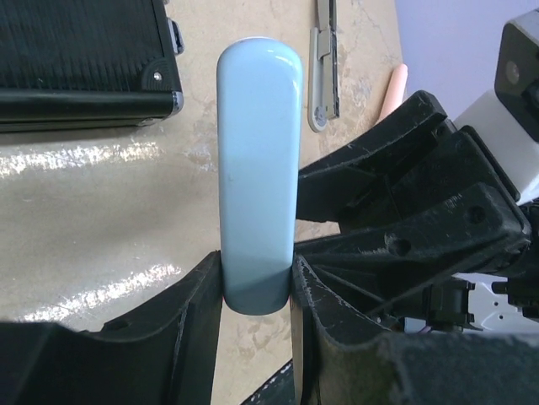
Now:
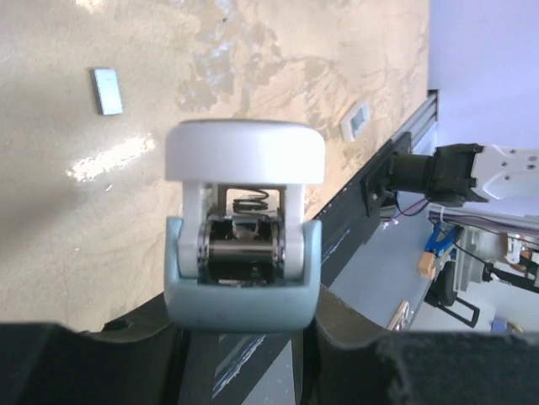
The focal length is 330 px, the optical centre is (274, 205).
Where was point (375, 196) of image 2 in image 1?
[379, 318]
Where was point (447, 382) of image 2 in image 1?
on the gripper
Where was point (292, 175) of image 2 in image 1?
moved
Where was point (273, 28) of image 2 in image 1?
hidden
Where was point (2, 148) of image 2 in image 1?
[115, 253]
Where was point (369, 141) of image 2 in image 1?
hidden
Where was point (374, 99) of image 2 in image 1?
hidden
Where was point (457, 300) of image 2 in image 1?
out of view
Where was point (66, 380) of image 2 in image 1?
on the gripper
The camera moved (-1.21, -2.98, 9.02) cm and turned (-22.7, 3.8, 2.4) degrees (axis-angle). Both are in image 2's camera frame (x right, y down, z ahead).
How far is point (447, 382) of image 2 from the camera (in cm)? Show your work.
Same point in image 1: it moves with the camera, so can't triangulate
Depth by eye ≈ 3.0 cm
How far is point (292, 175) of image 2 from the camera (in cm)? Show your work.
Same point in image 1: it moved, so can't triangulate
Depth by eye ≈ 6.8 cm
